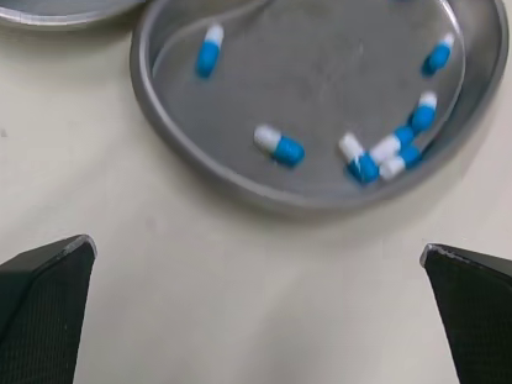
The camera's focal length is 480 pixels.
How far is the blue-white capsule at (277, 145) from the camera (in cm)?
18.5
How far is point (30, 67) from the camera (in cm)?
17.5
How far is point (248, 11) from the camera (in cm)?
20.2
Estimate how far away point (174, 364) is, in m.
0.152
